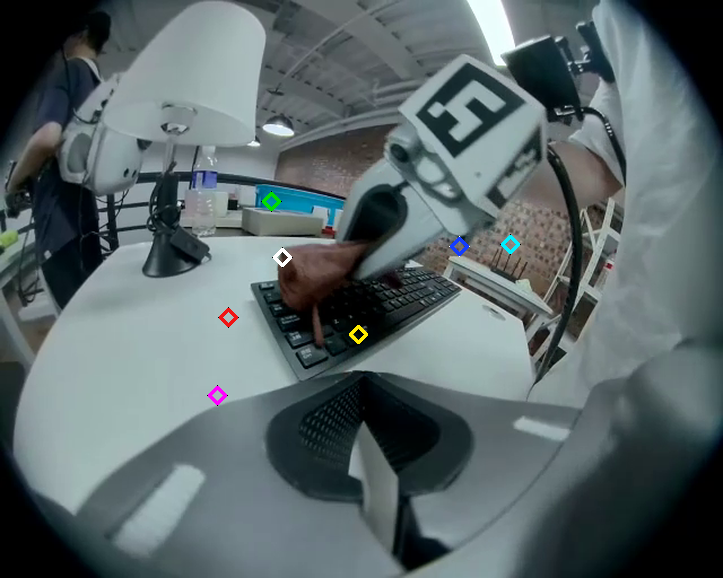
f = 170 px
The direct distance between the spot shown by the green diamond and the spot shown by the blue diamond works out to 195 cm.
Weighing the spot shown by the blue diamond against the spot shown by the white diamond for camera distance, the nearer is the spot shown by the white diamond.
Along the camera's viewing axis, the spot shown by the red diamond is 14 cm out.
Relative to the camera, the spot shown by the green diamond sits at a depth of 62 cm.
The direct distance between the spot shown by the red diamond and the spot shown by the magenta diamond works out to 8 cm.
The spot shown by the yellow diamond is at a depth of 15 cm.
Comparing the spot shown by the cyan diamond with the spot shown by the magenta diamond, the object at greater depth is the spot shown by the cyan diamond.
